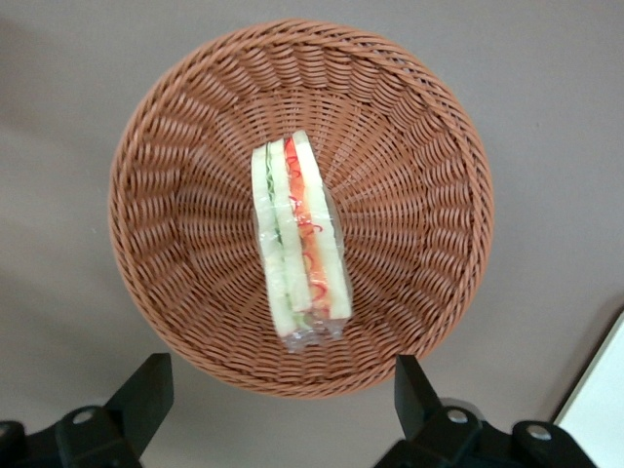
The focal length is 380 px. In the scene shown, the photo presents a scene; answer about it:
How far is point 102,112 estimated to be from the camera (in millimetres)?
322

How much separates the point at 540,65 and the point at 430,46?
0.091 m

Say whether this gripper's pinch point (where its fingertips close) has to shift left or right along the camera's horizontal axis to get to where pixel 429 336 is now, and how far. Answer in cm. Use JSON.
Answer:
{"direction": "right", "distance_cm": 10.4}

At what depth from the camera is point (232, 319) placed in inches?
13.79

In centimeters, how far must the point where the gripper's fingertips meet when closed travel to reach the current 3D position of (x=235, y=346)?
18.7

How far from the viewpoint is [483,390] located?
1.252 ft

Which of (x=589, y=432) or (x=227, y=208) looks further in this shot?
(x=589, y=432)

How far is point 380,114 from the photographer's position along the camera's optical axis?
305mm

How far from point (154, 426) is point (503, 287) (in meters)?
0.322

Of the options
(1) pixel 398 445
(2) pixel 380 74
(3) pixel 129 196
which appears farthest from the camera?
(3) pixel 129 196

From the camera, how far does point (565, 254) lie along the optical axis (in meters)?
0.345

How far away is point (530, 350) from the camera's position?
37.0 cm

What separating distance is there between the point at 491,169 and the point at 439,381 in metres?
0.213

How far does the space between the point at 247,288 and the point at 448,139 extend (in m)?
0.210

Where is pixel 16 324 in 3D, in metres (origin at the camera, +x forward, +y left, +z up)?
(0.374, 0.297, -0.085)

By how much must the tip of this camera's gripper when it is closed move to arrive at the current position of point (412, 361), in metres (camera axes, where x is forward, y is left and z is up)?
(-0.026, -0.048, 0.008)

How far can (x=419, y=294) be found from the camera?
326mm

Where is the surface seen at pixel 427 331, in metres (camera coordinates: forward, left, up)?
(0.302, -0.090, -0.074)

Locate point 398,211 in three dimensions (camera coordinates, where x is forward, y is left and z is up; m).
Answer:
(0.321, -0.071, 0.024)

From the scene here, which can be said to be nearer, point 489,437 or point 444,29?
point 489,437

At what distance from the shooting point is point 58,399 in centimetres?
39.5

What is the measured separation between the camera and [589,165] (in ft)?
1.064

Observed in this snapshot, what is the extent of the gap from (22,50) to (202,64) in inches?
6.91

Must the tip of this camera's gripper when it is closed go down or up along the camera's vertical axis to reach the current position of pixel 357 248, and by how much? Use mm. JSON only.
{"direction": "up", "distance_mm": 45}

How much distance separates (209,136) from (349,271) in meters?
0.166

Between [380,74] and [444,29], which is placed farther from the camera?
[444,29]

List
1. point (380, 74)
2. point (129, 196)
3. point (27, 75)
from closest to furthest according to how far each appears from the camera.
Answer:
point (380, 74)
point (129, 196)
point (27, 75)
